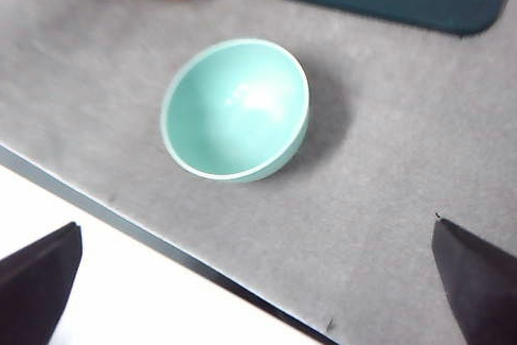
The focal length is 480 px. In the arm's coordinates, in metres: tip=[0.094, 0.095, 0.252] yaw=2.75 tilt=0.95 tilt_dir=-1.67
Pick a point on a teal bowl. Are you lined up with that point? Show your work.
Teal bowl: pixel (235, 105)
Spot straight below the gripper: (387, 337)
Offset right in the image ≈ -0.103 m
Offset up in the image ≈ 0.185 m
Image right, in the arm's axes = (cos(yaw), sin(yaw)) = (cos(2.75), sin(2.75)) = (-0.924, 0.382)
Image up, in the arm's axes = (-sin(yaw), cos(yaw)) = (-0.382, -0.924)
Move = offset right · image right + offset up · image up = -0.103 · (-0.924, 0.382) + 0.185 · (-0.382, -0.924) = (0.025, -0.210) m
Target = tip + move = (0.094, 0.095) + (0.025, -0.210) = (0.119, -0.115) m
Distance to move = √(0.025² + (-0.210)²) = 0.211 m
Lined up (within 0.02 m)? 0.211 ≥ 0.02, so no
